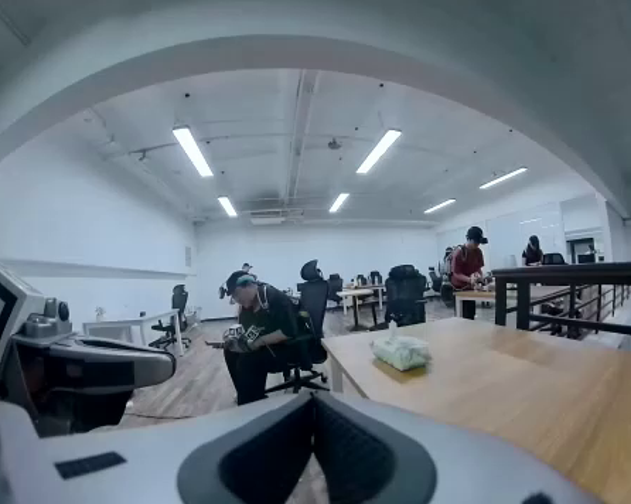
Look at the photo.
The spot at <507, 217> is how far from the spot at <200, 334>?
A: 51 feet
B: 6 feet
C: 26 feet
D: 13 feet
C
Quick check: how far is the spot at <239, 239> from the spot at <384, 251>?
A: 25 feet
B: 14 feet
B
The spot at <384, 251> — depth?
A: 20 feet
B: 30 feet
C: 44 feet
A
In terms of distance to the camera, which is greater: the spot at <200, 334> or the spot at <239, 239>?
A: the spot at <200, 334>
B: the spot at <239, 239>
B
